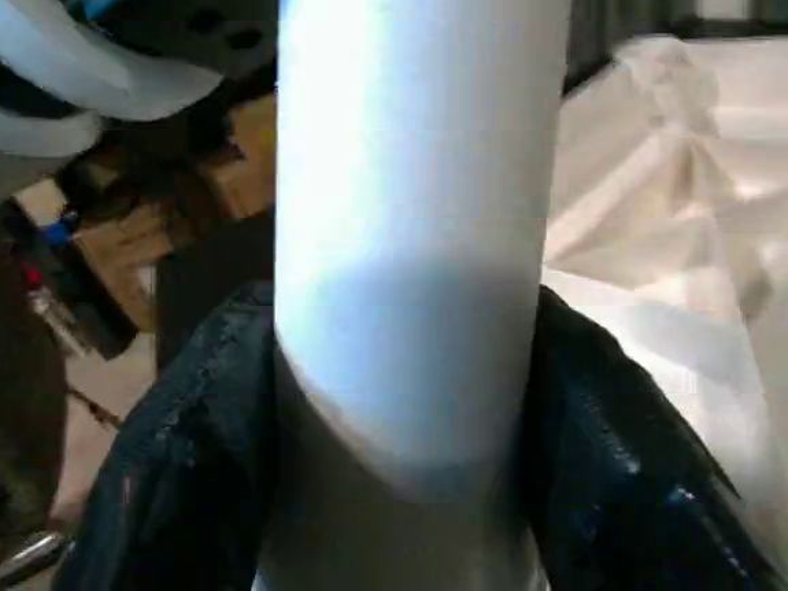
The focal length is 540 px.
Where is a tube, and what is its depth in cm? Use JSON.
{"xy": [424, 41], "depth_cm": 6.6}
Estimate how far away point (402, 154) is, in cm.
6.8
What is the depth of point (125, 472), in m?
0.059
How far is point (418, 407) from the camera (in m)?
0.074
